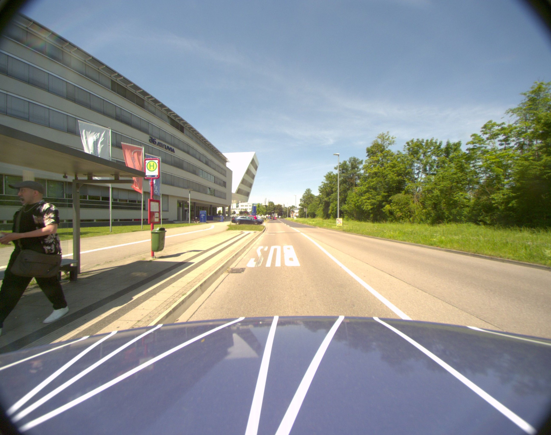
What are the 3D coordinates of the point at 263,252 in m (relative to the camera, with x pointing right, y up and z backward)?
(-0.61, -1.51, -8.85)

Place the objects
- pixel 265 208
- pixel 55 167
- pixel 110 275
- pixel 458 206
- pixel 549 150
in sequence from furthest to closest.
1. pixel 265 208
2. pixel 458 206
3. pixel 549 150
4. pixel 110 275
5. pixel 55 167

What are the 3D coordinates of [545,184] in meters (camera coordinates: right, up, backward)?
(16.91, 2.24, -12.16)

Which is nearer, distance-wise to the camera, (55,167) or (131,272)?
(55,167)

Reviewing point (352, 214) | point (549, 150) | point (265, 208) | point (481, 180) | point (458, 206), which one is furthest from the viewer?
point (265, 208)

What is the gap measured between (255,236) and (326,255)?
23.6 feet

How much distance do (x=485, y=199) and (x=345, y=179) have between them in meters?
33.7

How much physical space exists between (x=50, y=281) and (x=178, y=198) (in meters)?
34.9

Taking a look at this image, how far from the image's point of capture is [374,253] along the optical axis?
8.61 m

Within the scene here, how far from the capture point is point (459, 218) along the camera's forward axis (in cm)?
1994

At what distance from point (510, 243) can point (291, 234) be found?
492 inches

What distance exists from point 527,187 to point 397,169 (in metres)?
14.9

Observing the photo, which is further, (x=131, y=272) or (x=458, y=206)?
(x=458, y=206)

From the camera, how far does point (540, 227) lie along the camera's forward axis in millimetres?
13853

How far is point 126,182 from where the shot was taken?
4195 mm

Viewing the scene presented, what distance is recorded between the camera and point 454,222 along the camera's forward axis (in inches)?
811

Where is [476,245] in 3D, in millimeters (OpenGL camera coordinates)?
(9196, -1191, -8892)

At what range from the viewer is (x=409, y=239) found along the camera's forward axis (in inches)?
461

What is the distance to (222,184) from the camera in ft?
173

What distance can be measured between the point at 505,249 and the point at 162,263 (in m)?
12.5

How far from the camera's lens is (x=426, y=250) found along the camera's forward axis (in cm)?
941

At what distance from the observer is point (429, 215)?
2433cm

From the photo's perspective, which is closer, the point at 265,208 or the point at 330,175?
the point at 330,175
